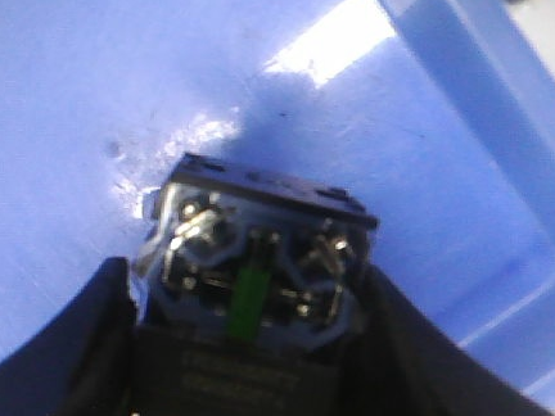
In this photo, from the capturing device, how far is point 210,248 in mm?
106

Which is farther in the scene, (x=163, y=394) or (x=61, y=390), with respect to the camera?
(x=163, y=394)

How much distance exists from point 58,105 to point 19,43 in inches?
1.03

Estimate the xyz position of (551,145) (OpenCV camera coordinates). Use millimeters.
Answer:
(87, -20, 207)

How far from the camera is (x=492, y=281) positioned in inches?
9.56

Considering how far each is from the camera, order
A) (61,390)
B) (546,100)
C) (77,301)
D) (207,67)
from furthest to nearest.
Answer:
(207,67) → (546,100) → (77,301) → (61,390)

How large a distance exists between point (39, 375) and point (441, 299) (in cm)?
19.3

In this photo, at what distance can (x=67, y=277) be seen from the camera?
9.41 inches

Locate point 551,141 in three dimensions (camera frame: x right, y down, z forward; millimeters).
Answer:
(87, -21, 207)

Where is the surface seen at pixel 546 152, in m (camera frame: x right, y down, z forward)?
(0.086, -0.018, 0.209)

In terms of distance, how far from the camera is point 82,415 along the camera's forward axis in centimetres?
6.9

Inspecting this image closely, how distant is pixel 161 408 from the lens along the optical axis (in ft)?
0.318

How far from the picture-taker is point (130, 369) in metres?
0.096

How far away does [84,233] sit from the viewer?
23.6 cm

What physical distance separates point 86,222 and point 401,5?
0.137m

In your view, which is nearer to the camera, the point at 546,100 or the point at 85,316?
the point at 85,316

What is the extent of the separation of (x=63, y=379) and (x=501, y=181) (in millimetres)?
195

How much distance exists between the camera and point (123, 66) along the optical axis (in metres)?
0.226

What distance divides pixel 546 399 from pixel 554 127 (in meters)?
0.090

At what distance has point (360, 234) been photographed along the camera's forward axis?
4.13 inches

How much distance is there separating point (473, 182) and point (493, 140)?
20 mm

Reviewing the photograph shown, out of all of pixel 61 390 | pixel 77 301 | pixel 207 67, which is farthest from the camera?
pixel 207 67

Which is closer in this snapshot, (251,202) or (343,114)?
(251,202)
